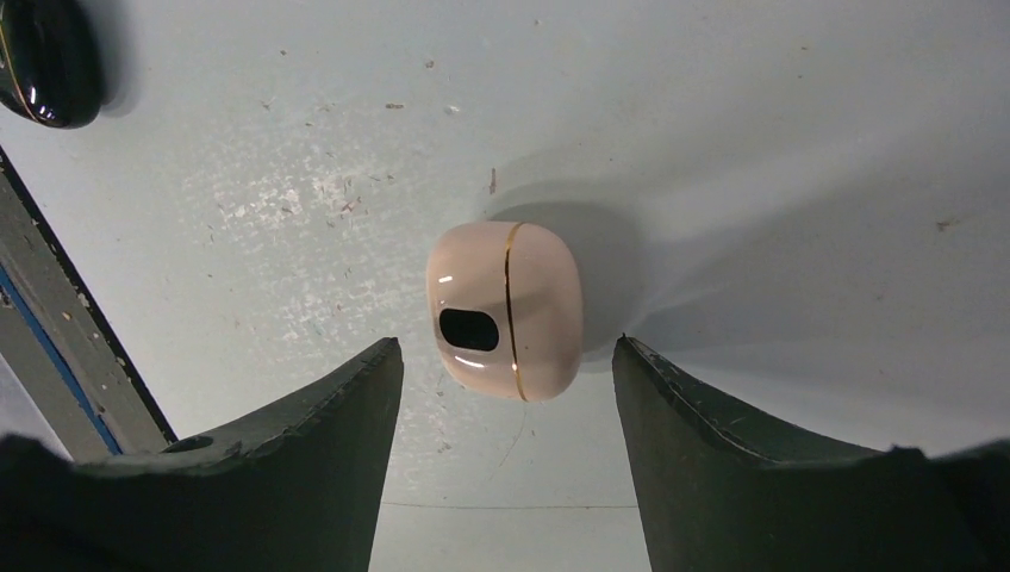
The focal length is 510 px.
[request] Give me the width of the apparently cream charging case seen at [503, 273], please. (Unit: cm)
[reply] 4.2 cm wide.
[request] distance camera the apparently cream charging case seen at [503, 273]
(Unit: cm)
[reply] The camera is 13.1 cm from the apparently cream charging case seen at [503, 273].
